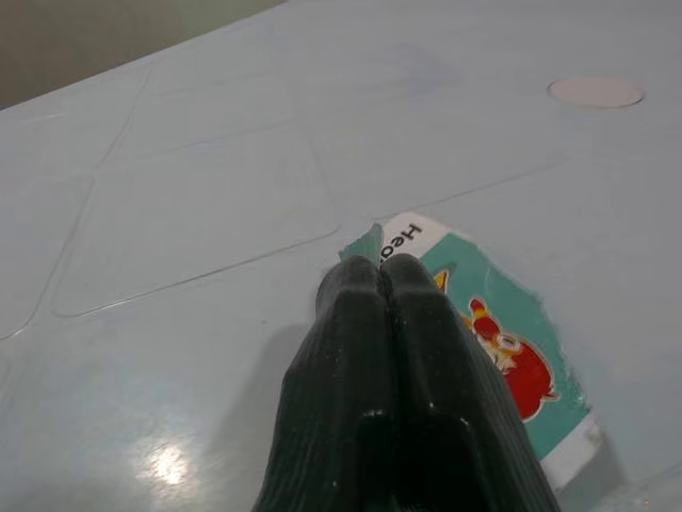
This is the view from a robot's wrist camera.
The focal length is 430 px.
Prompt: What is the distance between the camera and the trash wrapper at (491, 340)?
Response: It's roughly 109 mm from the lens.

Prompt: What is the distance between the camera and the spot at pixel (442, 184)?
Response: It's roughly 184 mm from the lens.

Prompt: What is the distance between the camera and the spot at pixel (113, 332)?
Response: It's roughly 137 mm from the lens.

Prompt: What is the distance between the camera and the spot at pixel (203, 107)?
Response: It's roughly 281 mm from the lens.

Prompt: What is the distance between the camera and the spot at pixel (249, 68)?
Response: It's roughly 339 mm from the lens.

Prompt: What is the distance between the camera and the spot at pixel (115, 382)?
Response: It's roughly 123 mm from the lens.

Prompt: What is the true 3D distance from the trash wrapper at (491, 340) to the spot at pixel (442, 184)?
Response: That's roughly 91 mm.

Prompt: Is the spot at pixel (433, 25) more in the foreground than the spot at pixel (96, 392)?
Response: Nope

